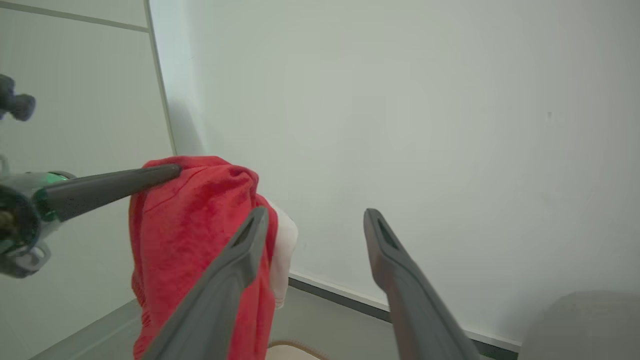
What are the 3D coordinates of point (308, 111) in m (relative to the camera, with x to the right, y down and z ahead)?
(-0.026, -0.248, 0.681)

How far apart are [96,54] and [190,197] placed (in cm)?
79.3

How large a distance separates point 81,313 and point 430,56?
100.8 centimetres

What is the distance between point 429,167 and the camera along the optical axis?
21.56 inches

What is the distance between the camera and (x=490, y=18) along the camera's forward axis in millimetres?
415

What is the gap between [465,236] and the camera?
547 mm

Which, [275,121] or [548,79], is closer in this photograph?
[548,79]

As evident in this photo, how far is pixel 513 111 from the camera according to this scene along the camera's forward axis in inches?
17.22

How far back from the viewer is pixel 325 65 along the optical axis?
2.016 ft

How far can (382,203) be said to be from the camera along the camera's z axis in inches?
25.08

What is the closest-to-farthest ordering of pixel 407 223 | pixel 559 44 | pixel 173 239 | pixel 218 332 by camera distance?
1. pixel 218 332
2. pixel 173 239
3. pixel 559 44
4. pixel 407 223

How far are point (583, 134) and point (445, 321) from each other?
56.0 centimetres

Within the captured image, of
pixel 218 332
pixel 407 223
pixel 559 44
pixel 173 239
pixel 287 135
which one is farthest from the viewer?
pixel 287 135

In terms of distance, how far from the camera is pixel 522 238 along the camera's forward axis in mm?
486

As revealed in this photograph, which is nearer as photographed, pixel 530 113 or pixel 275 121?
pixel 530 113

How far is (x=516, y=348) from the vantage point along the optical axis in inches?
21.45

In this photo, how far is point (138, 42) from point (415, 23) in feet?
2.570

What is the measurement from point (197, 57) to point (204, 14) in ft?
0.468

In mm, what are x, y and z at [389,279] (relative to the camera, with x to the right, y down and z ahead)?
(23, 26, 79)

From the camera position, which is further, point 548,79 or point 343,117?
point 343,117

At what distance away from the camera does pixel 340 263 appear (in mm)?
777

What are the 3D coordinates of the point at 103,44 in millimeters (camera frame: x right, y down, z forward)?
(-587, -427, 632)

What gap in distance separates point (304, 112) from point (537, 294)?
0.711 metres
